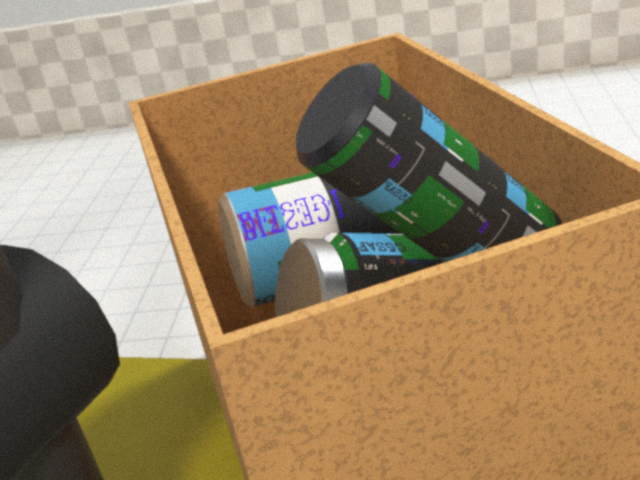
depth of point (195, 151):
21.5 inches
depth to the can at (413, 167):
12.7 inches
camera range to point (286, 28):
41.2 inches
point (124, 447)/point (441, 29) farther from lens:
Point (441, 29)
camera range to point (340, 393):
11.7 inches
